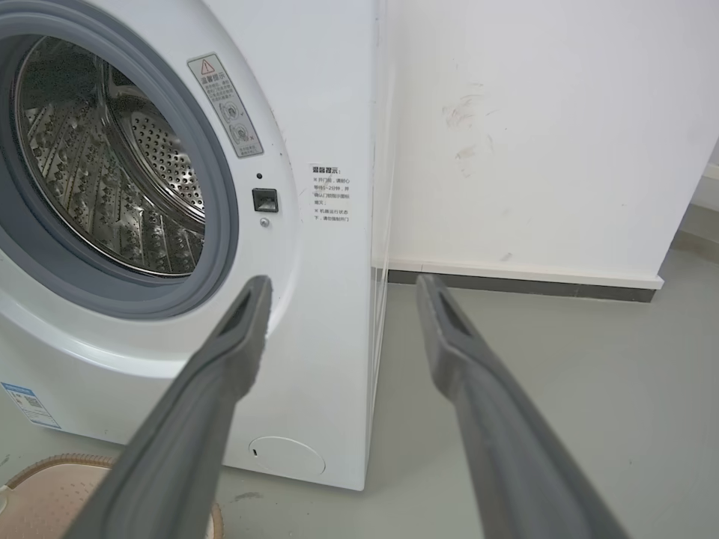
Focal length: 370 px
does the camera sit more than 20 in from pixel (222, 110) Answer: No.
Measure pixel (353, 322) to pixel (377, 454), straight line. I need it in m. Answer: 0.367 m.
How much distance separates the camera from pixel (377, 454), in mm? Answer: 629 mm.
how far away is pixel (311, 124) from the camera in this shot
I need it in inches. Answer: 10.7 in.
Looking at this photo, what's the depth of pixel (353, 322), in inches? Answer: 14.7 in.
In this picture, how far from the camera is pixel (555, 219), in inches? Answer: 35.1 in.
